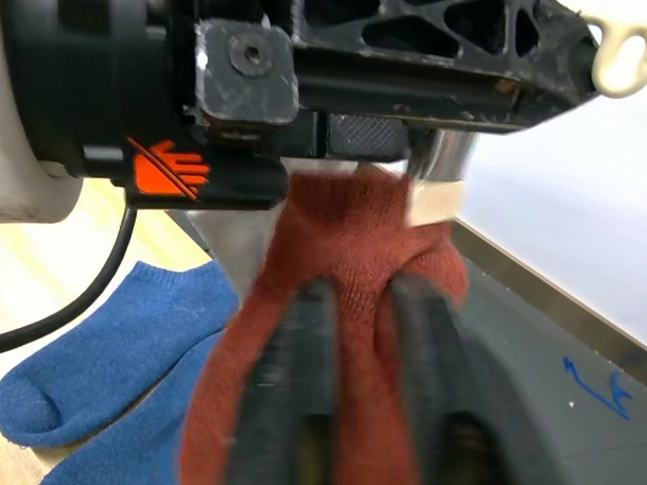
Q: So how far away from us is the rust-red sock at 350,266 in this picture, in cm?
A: Approx. 9.9 centimeters
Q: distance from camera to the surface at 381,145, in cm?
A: Approx. 10.9 centimeters
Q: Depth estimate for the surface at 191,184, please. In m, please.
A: Approx. 0.079 meters
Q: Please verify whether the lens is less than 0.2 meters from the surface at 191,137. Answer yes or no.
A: Yes
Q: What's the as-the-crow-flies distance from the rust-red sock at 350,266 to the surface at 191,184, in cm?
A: Approx. 4.1 centimeters
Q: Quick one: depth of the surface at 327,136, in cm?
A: Approx. 10.5 centimeters
